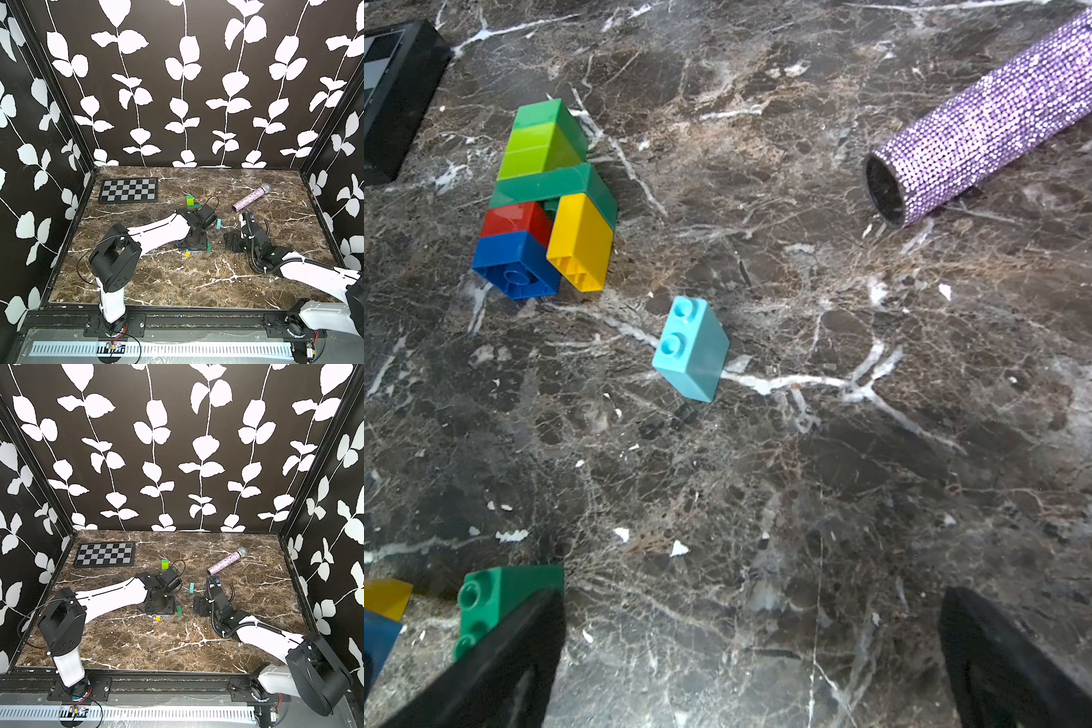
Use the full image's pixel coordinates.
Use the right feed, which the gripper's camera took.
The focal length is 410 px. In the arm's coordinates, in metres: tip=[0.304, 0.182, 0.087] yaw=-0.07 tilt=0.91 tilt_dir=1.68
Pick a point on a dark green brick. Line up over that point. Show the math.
Dark green brick: at (487, 598)
Where the gripper would land: (791, 592)
Gap right in the picture ≈ -0.105 m
Gap up in the picture ≈ -0.002 m
Picture right, in the arm's axes = (cos(yaw), sin(yaw)) = (cos(-0.07), sin(-0.07)) = (0.998, -0.070)
Picture up, in the arm's axes = (-sin(yaw), cos(yaw)) = (0.070, 0.998)
Move = gap right × picture right + gap up × picture up = -0.105 × (0.998, -0.070) + (-0.002) × (0.070, 0.998) = (-0.105, 0.005) m
Goal = tip + move = (0.304, 0.182) + (-0.105, 0.005) = (0.199, 0.187) m
Distance to move = √((-0.105)² + 0.005²) = 0.105 m
Lined up to begin with (within 0.02 m)? 0.105 ≥ 0.02, so no
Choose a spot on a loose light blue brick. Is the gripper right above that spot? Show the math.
Loose light blue brick: at (690, 350)
Where the gripper would land: (791, 592)
Gap right in the picture ≈ -0.033 m
Gap up in the picture ≈ 0.084 m
Picture right, in the arm's axes = (cos(yaw), sin(yaw)) = (cos(-0.07), sin(-0.07)) = (0.998, -0.070)
Picture up, in the arm's axes = (-sin(yaw), cos(yaw)) = (0.070, 0.998)
Move = gap right × picture right + gap up × picture up = -0.033 × (0.998, -0.070) + 0.084 × (0.070, 0.998) = (-0.027, 0.086) m
Goal = tip + move = (0.304, 0.182) + (-0.027, 0.086) = (0.277, 0.268) m
Distance to move = √((-0.027)² + 0.086²) = 0.090 m
Lined up (within 0.02 m)? 0.090 ≥ 0.02, so no
